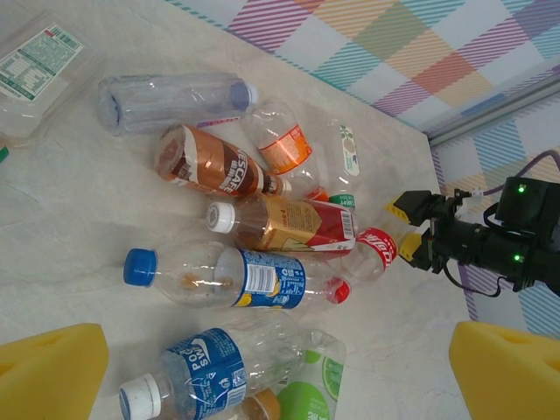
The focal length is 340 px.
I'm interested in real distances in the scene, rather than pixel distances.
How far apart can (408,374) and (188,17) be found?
59.6 cm

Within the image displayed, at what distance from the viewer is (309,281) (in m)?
0.36

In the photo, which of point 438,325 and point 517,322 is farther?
point 517,322

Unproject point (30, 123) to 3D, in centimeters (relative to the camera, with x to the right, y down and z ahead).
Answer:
(-19.3, -6.9, 26.8)

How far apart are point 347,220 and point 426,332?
30.4 cm

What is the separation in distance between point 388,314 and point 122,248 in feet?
1.33

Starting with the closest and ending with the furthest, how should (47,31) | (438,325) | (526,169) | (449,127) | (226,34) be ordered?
(47,31) < (226,34) < (438,325) < (526,169) < (449,127)

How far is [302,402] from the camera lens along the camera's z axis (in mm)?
324

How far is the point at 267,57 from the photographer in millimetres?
523

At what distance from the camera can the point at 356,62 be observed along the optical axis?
23.29 inches

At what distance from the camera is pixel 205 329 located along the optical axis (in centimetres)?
33.7

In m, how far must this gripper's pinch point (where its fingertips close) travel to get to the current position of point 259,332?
0.24

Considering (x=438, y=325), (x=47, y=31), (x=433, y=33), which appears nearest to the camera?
(x=47, y=31)

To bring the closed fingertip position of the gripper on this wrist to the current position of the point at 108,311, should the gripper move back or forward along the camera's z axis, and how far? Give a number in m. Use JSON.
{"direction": "forward", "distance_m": 0.196}

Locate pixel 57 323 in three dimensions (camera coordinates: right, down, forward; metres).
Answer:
(-0.169, 0.087, 0.264)

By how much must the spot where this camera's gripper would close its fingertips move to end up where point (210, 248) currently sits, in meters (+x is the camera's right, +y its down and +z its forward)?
(-0.059, -0.002, 0.217)

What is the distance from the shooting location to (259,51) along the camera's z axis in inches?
20.28

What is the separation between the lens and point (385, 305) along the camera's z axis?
1.739 ft

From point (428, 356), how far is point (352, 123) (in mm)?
420

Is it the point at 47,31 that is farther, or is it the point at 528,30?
the point at 528,30

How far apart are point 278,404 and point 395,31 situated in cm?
54.5

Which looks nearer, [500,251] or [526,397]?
[526,397]

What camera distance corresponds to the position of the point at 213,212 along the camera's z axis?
0.34 meters

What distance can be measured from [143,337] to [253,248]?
0.13 meters

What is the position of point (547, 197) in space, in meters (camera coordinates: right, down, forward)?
(0.321, -0.016, 0.400)

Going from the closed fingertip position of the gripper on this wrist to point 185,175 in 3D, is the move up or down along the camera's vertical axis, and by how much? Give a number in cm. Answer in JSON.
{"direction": "up", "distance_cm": 6.9}

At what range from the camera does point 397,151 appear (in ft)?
2.31
